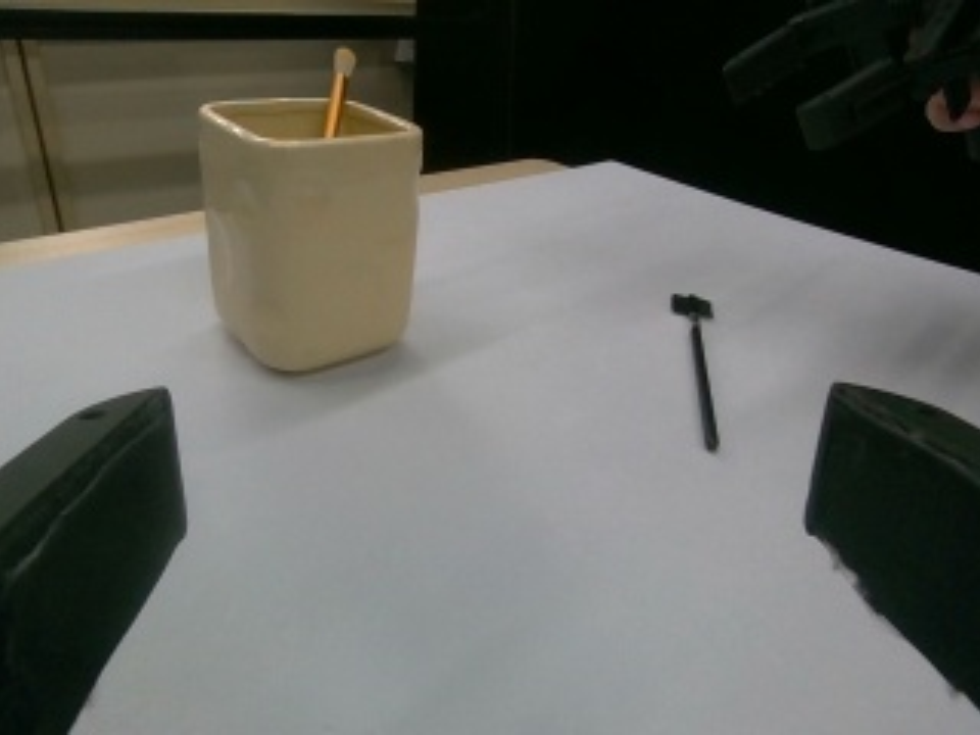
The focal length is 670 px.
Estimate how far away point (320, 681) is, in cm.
18.7
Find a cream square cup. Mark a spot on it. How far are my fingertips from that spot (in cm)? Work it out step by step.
Where the fingertips would meet: at (486, 411), depth ≈ 11.4 cm
Cream square cup: at (307, 194), depth ≈ 26.6 cm
Ahead = object depth - fingertip depth = 26.6 - 11.4 = 15.2 cm
Right of the fingertips ≈ -5.8 cm
Down from the fingertips ≈ -7.7 cm
Total distance = sqrt(ahead^2 + right^2 + down^2) = sqrt(15.2^2 + (-5.8)^2 + (-7.7)^2) = 18.0 cm
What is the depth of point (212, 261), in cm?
32.6
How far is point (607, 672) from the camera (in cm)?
19.7
